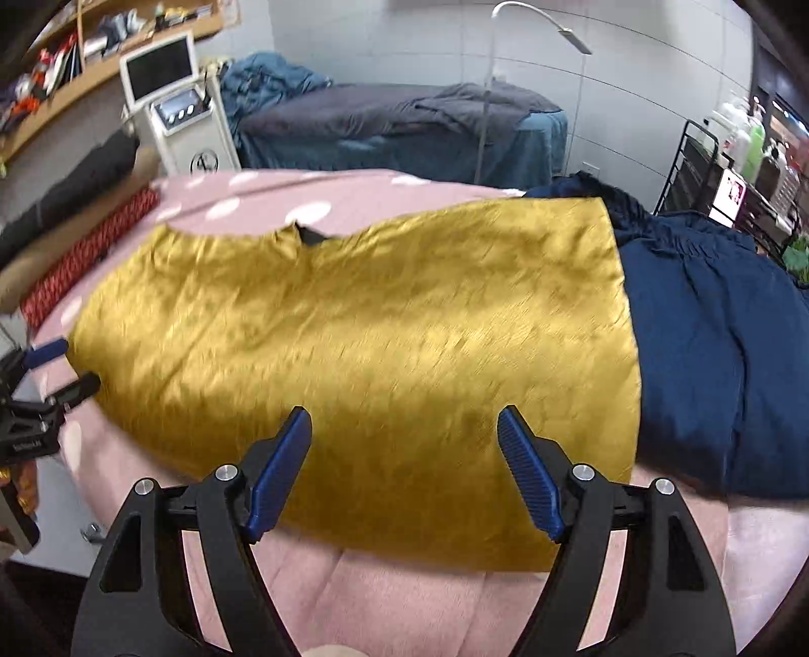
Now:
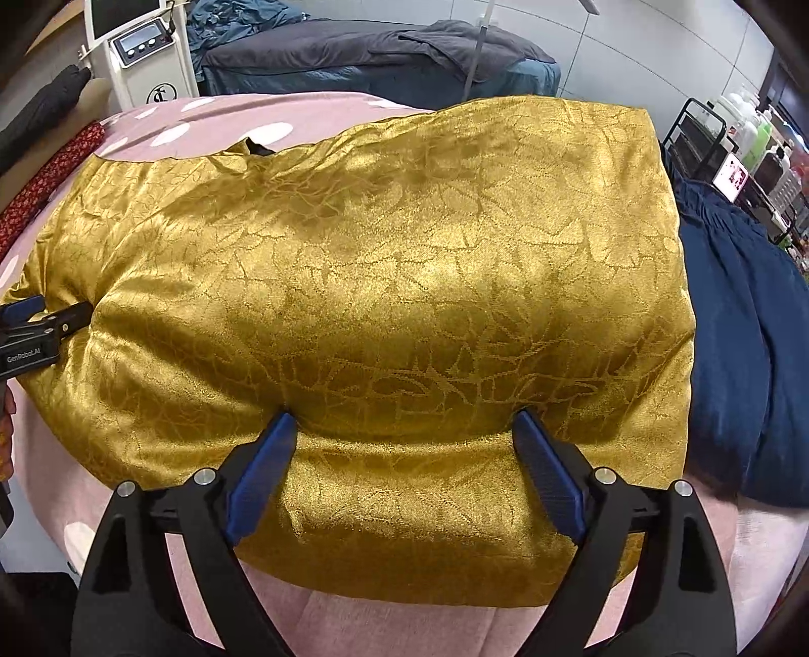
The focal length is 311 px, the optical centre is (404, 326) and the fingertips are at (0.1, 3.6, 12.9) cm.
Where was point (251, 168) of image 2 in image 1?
[300, 256]
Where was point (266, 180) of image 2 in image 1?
[313, 267]
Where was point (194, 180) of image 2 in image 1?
[257, 260]
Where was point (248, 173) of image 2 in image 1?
[298, 260]
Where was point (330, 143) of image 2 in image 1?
[360, 235]
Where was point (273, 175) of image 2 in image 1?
[318, 263]
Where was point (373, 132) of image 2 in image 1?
[392, 227]
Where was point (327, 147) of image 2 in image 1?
[357, 238]
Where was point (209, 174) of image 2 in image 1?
[269, 256]
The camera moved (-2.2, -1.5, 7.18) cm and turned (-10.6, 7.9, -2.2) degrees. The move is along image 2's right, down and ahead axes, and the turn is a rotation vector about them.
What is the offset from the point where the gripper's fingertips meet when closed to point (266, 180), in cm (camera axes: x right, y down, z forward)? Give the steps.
In image 1: (313, 267)
Lens distortion: too large to triangulate
Depth by eye: about 15.8 cm
Right of the camera: about -8.3 cm
Down from the camera: about -8.8 cm
Offset = (right, down, depth) - fingertips = (-8.3, -8.8, 15.8) - (0.1, 3.6, 12.9) = (-8.4, -12.4, 2.9) cm
If I closed now, would that point be between the fingertips? no
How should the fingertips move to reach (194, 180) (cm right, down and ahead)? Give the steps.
In image 1: (257, 260)
Lens distortion: too large to triangulate
Depth by eye: about 16.8 cm
Right of the camera: about -15.2 cm
Down from the camera: about -10.6 cm
Offset = (right, down, depth) - fingertips = (-15.2, -10.6, 16.8) - (0.1, 3.6, 12.9) = (-15.3, -14.2, 3.9) cm
If I closed now, would that point be between the fingertips? no
